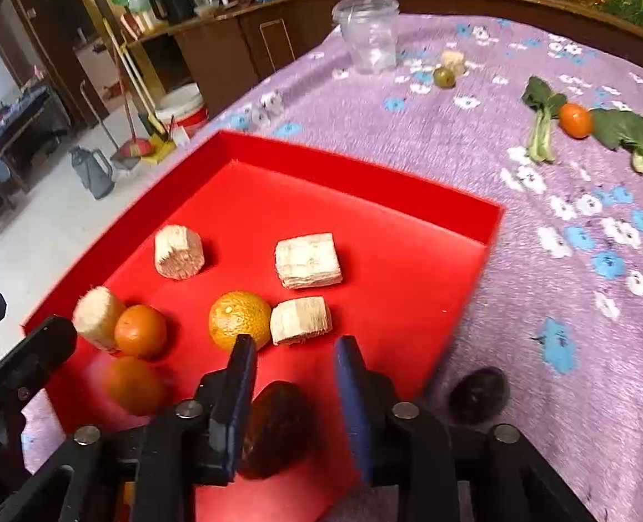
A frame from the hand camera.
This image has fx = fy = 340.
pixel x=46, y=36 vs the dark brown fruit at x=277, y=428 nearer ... the dark brown fruit at x=277, y=428
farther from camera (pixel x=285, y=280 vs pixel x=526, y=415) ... pixel x=285, y=280
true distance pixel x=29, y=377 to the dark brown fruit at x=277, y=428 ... 9.8 centimetres
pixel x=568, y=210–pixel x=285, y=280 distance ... 19.6 centimetres
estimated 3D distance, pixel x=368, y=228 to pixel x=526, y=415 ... 14.2 centimetres
